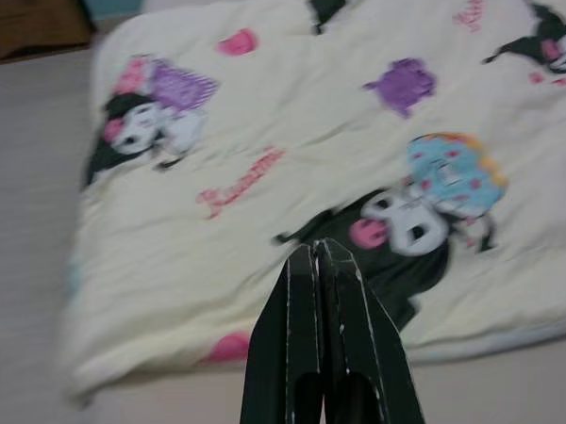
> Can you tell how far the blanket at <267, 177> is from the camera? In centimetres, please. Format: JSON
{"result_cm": 50.7}
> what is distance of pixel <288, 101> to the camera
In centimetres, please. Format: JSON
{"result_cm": 58.1}
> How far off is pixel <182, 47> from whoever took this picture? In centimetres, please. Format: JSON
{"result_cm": 64.9}
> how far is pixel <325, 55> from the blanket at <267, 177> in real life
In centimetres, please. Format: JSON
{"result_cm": 25.4}
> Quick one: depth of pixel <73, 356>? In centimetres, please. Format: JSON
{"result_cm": 40.9}
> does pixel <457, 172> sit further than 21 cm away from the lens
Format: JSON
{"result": true}
